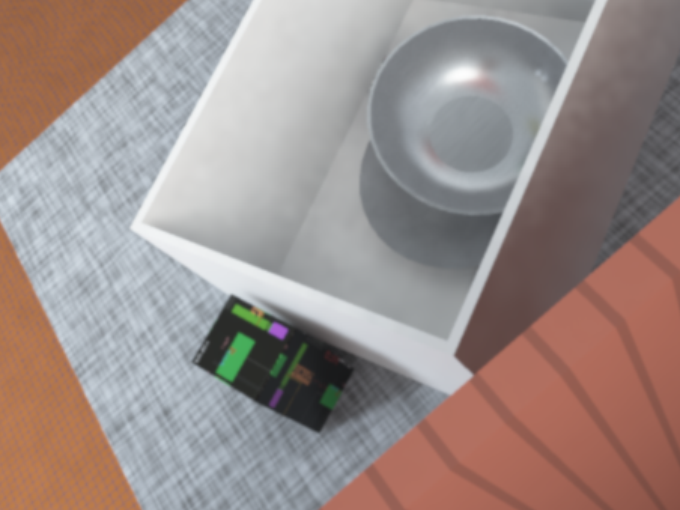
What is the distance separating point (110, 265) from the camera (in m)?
1.009

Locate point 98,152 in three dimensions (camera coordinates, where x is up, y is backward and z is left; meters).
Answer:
(0.128, -1.086, 0.302)

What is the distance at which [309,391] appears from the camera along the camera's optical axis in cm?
78.7

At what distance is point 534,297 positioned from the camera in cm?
67.7

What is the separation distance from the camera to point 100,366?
0.961m

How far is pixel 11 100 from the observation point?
8.221 feet

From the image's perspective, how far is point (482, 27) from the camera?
832 mm

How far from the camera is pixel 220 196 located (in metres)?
0.796

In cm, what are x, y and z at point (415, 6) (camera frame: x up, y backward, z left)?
(27.6, -97.0, -8.4)

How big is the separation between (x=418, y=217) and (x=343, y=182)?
0.100 m

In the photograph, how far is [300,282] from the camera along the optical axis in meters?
0.897

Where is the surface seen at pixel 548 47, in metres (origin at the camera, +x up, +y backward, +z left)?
(0.191, -0.812, -0.192)

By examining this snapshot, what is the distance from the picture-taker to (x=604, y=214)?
30.33 inches
